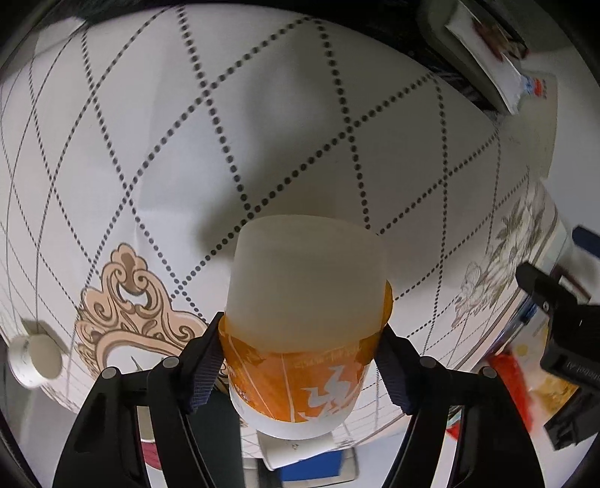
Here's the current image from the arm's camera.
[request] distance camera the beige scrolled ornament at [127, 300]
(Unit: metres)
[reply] Somewhere near 0.138 metres.
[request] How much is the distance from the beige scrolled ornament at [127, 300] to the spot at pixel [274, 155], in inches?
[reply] I get 5.8 inches.
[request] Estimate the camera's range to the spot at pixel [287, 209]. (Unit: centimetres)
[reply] That's 11.9 centimetres.
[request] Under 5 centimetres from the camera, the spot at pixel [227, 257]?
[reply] no
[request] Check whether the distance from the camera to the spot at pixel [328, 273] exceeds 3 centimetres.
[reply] yes
